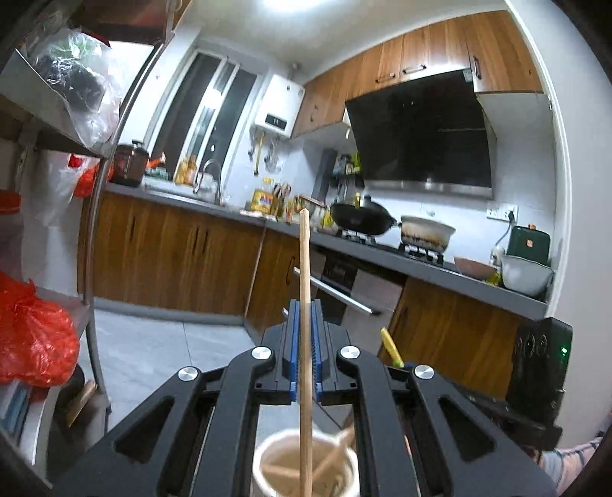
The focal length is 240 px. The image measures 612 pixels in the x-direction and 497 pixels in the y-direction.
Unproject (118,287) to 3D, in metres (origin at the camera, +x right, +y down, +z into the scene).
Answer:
(-1.102, 0.215, 1.077)

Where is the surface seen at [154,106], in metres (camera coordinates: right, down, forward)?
(-1.099, -1.077, 1.240)

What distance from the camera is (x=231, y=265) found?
4.753 ft

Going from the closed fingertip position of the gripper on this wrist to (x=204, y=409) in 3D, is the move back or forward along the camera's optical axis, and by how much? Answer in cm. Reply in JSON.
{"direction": "back", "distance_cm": 7.1}

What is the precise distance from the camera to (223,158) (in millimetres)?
1874

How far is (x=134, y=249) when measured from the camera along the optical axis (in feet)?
3.603

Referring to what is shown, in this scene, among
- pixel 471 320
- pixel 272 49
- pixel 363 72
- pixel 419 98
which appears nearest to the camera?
pixel 471 320

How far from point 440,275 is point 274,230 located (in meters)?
1.027

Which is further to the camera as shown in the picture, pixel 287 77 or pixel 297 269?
pixel 287 77

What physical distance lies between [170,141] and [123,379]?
1769mm

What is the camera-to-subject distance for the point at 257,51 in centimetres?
159.9

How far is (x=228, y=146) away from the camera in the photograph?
187.4 cm

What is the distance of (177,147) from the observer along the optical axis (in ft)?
5.364

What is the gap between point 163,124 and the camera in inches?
59.58

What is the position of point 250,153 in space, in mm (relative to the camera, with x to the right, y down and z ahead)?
(-445, -843, 1861)

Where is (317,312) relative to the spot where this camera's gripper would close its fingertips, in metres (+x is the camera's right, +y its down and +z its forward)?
(0.007, -0.006, -0.022)

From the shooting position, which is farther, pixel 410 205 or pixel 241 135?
pixel 241 135

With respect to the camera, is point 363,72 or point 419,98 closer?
point 419,98

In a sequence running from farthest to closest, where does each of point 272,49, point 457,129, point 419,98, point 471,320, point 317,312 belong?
1. point 272,49
2. point 419,98
3. point 457,129
4. point 471,320
5. point 317,312

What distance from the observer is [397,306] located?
0.649 m

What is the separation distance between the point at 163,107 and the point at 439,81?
1986 mm

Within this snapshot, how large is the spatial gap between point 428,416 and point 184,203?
138.7cm

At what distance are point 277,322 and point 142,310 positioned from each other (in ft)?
2.822

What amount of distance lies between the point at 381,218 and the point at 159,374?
4.279 feet

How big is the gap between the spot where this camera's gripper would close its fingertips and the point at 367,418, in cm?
8.3

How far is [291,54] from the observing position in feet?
5.275

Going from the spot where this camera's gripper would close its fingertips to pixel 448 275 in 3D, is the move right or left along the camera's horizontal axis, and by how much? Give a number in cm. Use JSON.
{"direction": "right", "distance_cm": 36.5}
